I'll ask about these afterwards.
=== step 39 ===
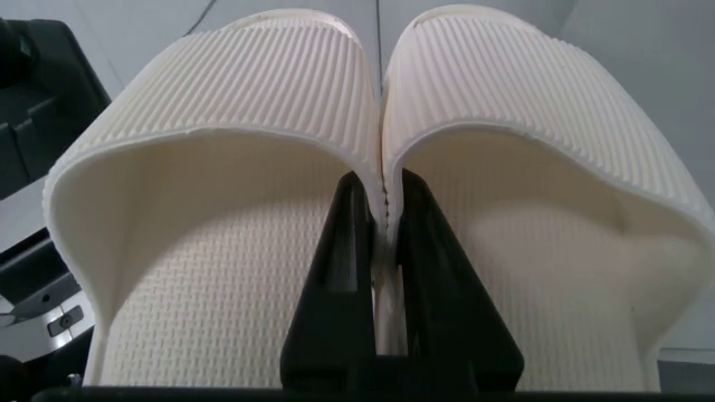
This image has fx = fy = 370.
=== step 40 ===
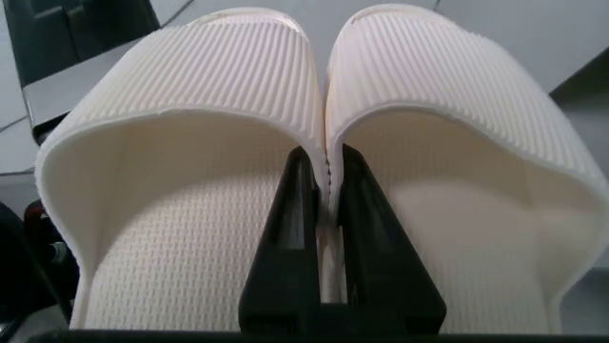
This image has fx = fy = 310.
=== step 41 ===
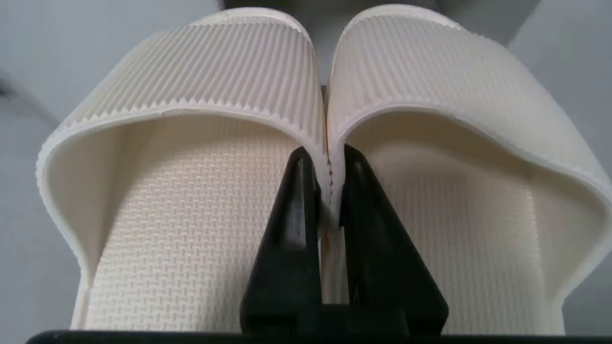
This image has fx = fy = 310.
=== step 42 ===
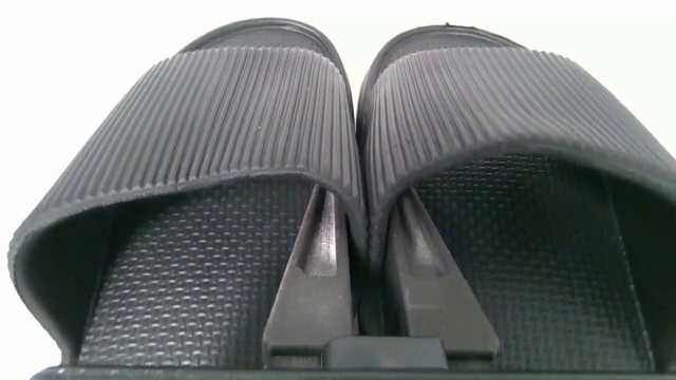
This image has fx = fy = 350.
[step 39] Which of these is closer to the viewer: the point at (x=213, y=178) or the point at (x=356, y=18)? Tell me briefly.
That would be the point at (x=213, y=178).
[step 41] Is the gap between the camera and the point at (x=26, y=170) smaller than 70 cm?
Yes.
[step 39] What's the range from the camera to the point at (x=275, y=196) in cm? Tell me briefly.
I'd estimate 15.7 cm.
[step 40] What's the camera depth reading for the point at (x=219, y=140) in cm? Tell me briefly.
Looks like 13.5 cm.
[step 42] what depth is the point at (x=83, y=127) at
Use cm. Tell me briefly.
Maybe 20.8 cm.
